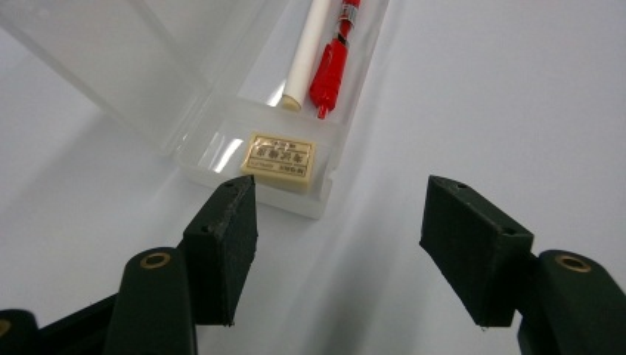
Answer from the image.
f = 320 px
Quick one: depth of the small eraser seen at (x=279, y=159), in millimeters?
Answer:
155
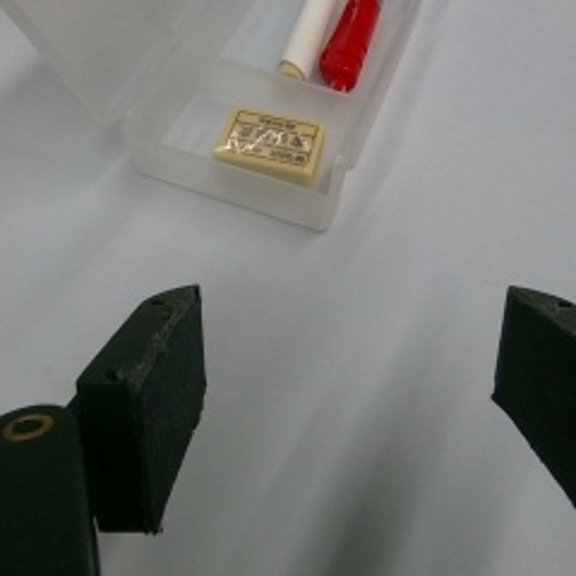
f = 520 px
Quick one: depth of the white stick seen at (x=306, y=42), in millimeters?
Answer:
196
